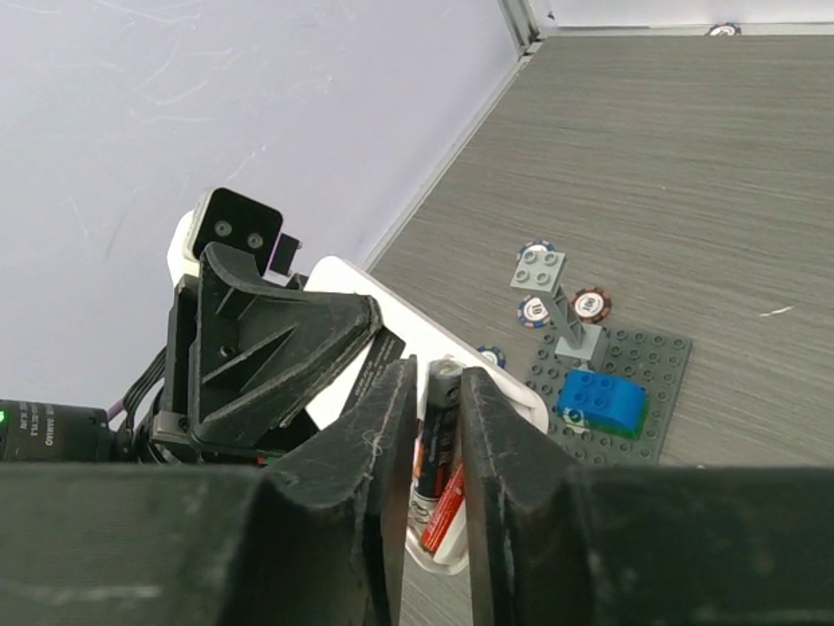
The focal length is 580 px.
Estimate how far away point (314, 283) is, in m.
0.23
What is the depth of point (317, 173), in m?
0.70
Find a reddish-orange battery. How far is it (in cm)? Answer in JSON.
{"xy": [451, 502], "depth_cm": 14.6}
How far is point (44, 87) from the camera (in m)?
0.49
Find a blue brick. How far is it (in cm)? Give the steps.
Pixel: (605, 397)
Edges: (560, 392), (645, 412)
Span in the image = √((645 − 560)² + (412 − 392)²) = 87 px
Physical span ≈ 6.4 cm
Distance from the camera = focal length × physical span / span in the image = 580 × 6.4 / 87 = 42.7 cm
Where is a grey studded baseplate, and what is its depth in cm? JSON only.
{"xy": [648, 354], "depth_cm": 47.6}
